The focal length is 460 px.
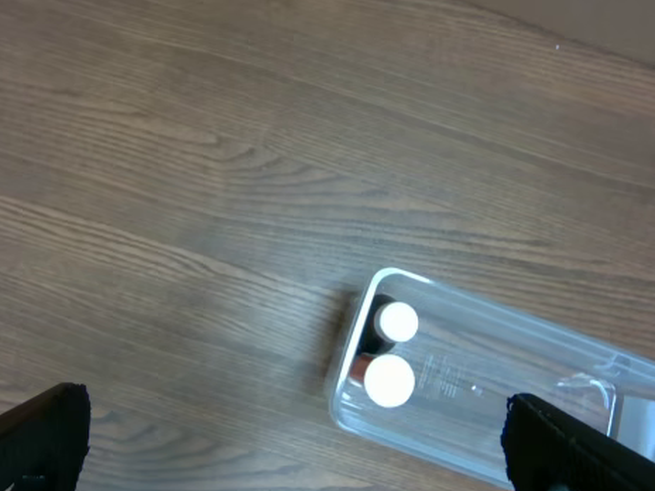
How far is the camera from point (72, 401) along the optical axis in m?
0.086

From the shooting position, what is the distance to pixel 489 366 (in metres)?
0.477

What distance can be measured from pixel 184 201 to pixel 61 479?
0.387 m

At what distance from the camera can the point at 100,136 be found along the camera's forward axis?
44.3cm

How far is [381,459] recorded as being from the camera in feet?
1.442

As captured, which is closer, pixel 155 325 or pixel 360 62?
pixel 155 325

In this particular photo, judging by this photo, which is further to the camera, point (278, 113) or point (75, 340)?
point (278, 113)

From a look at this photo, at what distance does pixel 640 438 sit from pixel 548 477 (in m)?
0.519

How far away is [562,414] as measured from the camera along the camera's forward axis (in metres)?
0.084

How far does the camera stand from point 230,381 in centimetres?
42.5

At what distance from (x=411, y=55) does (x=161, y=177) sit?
0.309m

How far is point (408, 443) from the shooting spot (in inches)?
17.57

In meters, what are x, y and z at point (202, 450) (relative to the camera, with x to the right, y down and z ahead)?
(-0.114, 0.188, 0.410)

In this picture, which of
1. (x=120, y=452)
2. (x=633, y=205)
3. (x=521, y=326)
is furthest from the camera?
(x=633, y=205)

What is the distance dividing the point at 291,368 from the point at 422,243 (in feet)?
0.612

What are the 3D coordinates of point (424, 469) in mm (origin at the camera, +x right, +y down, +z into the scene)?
(92, 216, 446)

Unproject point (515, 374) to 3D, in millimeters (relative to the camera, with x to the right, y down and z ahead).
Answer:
(192, 132, 481)

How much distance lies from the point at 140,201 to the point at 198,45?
180mm

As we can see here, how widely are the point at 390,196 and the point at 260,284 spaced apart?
165 mm

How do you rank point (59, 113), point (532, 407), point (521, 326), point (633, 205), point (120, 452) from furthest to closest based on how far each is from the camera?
point (633, 205) > point (521, 326) > point (59, 113) > point (120, 452) > point (532, 407)

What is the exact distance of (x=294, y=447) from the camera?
0.426 metres

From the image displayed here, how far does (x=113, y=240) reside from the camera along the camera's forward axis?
428 millimetres

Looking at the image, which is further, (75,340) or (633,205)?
(633,205)
